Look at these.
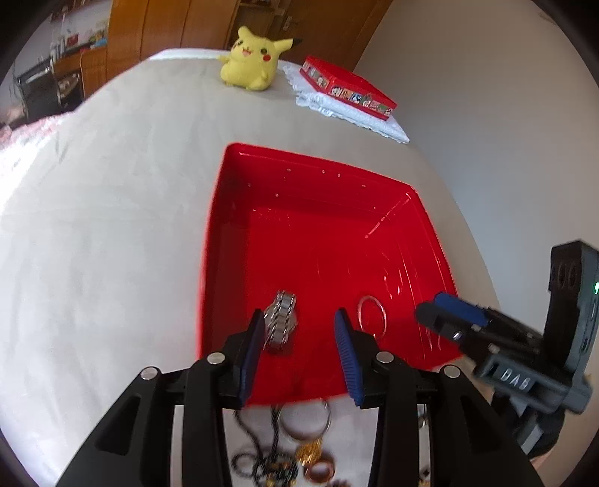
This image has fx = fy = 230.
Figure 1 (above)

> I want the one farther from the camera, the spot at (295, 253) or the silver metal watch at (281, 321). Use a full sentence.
Between the spot at (295, 253) and the silver metal watch at (281, 321), the object deeper in the scene is the spot at (295, 253).
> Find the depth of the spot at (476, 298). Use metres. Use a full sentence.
From the lens, the spot at (476, 298) is about 0.337 m away.
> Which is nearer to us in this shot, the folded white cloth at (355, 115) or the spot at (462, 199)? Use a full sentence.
Depth-wise, of the folded white cloth at (355, 115) and the spot at (462, 199), the nearer is the folded white cloth at (355, 115).
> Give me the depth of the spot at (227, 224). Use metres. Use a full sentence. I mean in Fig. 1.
From the look of it, the spot at (227, 224) is 0.235 m from the camera.
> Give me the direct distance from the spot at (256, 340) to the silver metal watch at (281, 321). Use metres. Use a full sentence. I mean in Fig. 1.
Between the spot at (256, 340) and the silver metal watch at (281, 321), the distance is 0.094 m.
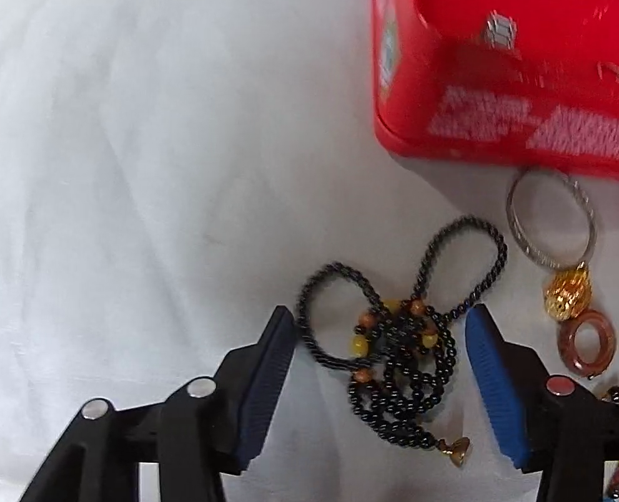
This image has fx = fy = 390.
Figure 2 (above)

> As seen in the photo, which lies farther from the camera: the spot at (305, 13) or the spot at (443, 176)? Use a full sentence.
Looking at the spot at (305, 13) and the spot at (443, 176), the one further back is the spot at (305, 13).
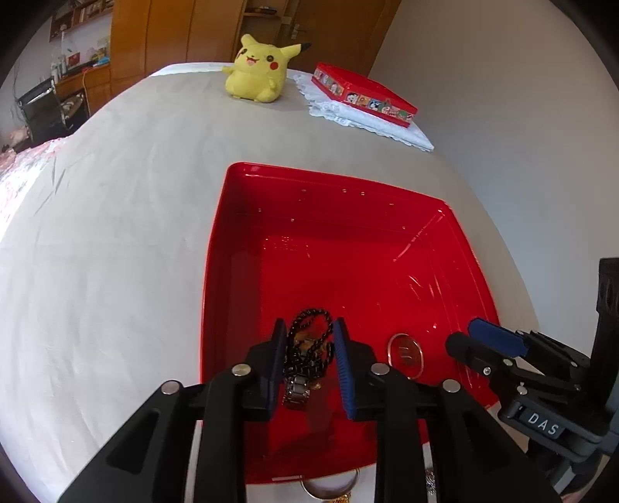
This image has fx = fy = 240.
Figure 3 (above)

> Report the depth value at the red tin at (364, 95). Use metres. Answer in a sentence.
The camera's distance to the red tin at (364, 95) comes out to 0.448 m.
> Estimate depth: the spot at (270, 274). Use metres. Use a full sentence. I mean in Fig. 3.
The range from the camera to the spot at (270, 274) is 0.213 m.
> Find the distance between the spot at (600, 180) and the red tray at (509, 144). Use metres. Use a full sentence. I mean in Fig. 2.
The estimated distance from the red tray at (509, 144) to the spot at (600, 180) is 0.069 m.
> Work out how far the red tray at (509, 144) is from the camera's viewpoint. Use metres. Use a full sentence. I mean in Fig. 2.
The red tray at (509, 144) has a depth from the camera of 0.135 m.
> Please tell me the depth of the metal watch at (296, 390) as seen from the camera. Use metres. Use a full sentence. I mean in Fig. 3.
Relative to the camera, the metal watch at (296, 390) sits at a depth of 0.149 m.
